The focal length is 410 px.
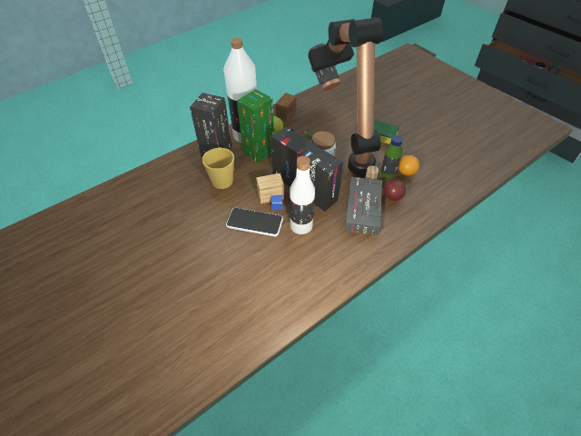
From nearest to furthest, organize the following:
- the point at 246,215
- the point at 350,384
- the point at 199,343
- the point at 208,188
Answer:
the point at 199,343 < the point at 246,215 < the point at 208,188 < the point at 350,384

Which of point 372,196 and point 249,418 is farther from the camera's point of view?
point 249,418

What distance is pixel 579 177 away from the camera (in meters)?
2.404

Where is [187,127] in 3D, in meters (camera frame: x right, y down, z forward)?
(-0.685, -0.601, 2.700)

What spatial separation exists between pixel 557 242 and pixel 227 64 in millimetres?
1934

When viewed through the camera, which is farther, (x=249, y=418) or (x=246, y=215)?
(x=249, y=418)

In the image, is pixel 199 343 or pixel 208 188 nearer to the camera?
pixel 199 343

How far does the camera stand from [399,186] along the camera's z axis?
108.5 cm

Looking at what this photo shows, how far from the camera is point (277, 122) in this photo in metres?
1.259

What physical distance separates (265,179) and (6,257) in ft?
2.215

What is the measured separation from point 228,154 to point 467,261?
1.446 metres

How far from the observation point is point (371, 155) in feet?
3.912

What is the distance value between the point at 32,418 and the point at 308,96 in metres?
1.186

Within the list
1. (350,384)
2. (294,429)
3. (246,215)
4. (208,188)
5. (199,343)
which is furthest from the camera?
(350,384)

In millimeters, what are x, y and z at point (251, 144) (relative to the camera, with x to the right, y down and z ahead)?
(-116, -214, 1190)

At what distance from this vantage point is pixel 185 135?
2647 millimetres

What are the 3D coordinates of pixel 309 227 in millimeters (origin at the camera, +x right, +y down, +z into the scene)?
(48, 25, 1044)

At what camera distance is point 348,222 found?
103.4 centimetres

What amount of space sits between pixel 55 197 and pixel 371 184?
196.0cm

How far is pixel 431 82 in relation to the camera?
1.495m

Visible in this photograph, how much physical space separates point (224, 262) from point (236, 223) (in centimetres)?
11.5

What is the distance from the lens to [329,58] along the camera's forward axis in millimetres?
1215

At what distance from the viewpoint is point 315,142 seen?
1109 mm
